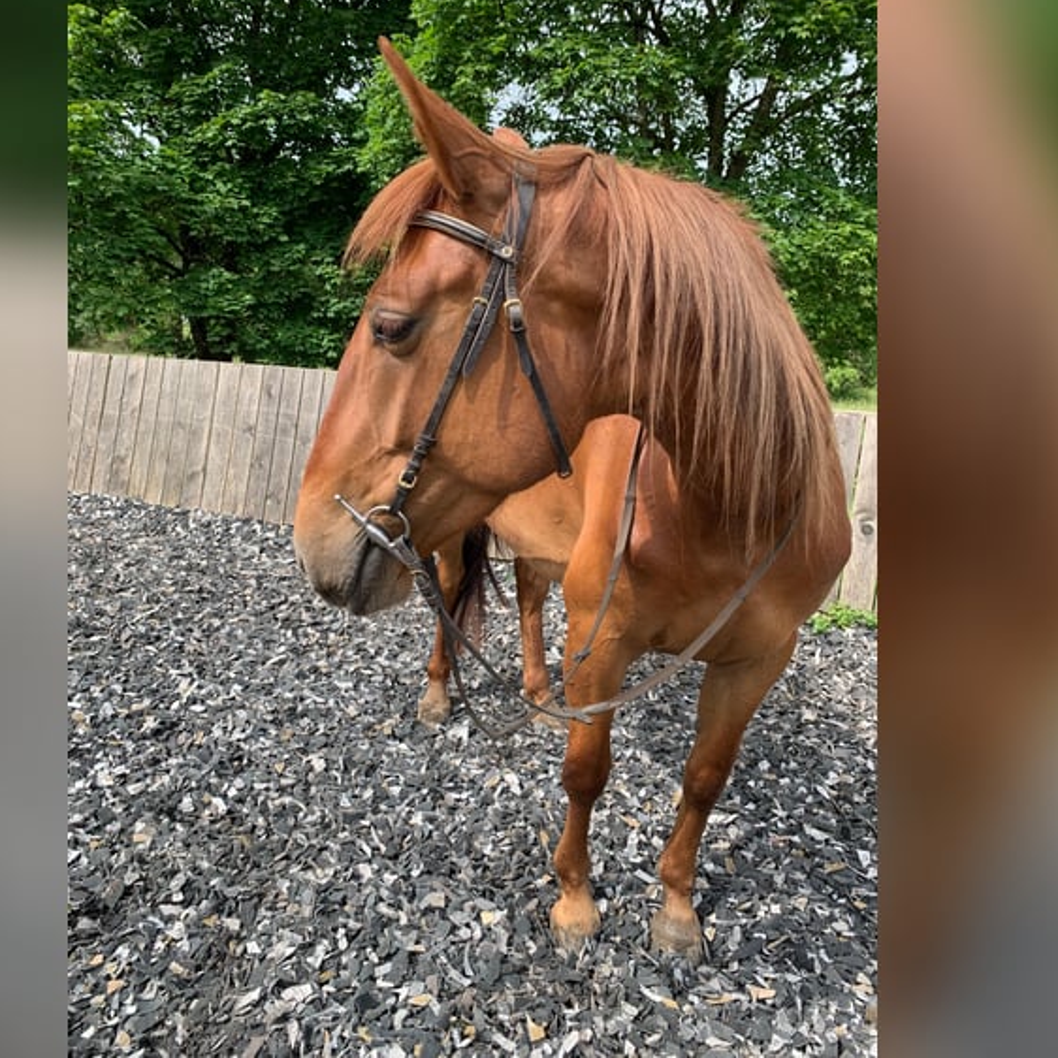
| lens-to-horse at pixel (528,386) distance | 1.33 m |
